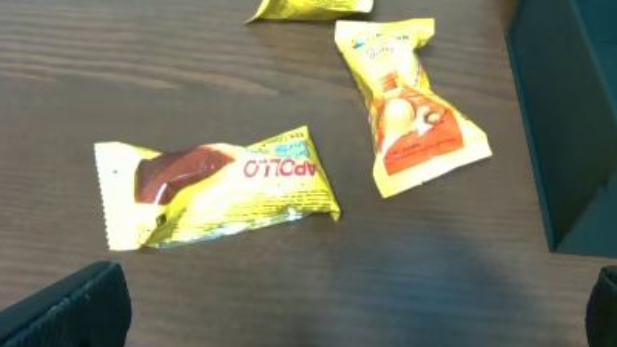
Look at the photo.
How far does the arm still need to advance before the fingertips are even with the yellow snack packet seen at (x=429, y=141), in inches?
Approximately 6.7 inches.
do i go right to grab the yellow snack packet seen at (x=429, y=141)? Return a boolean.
True
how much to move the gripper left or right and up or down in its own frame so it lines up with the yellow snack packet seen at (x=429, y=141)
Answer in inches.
1.6 inches to the right, 2.4 inches down.
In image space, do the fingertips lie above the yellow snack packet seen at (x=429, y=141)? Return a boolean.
False.
